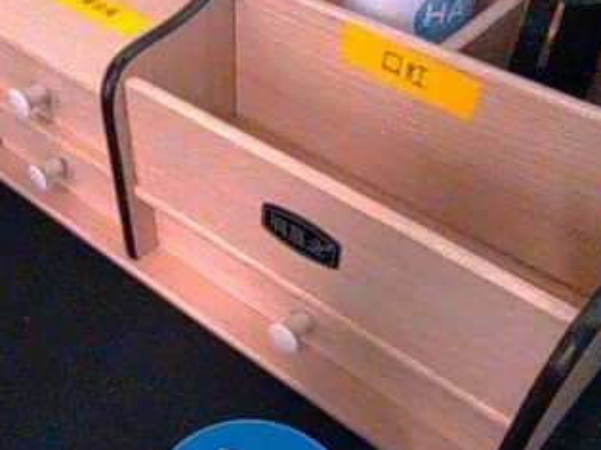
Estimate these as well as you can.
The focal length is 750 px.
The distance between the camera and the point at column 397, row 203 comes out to 283 mm.
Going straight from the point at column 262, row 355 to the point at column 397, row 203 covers 74 mm.
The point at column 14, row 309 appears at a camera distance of 293 mm.
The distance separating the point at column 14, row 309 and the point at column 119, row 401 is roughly 66 mm.
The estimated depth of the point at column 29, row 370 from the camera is 272 mm.
